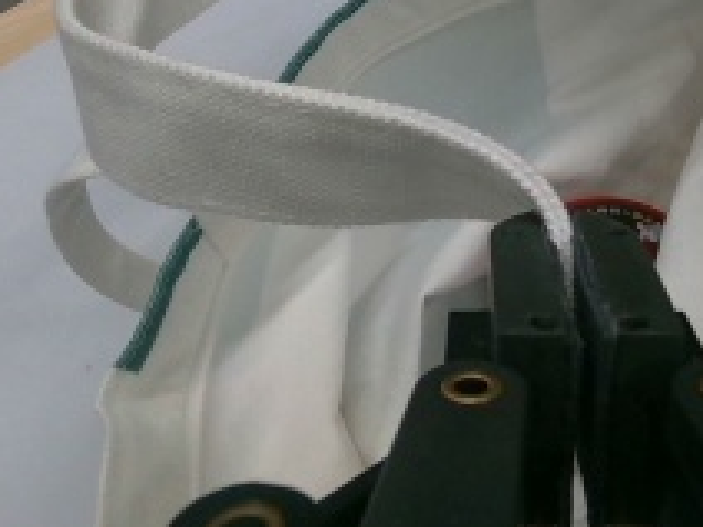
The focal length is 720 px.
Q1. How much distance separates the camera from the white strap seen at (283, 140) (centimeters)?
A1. 11.2cm

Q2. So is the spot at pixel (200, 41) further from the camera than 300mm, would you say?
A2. Yes

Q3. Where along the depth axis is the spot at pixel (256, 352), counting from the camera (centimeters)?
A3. 24.2cm

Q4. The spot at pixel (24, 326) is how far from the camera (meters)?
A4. 0.331m

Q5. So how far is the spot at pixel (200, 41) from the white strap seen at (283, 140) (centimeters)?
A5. 35.4cm

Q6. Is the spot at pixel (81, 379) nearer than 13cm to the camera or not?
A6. No

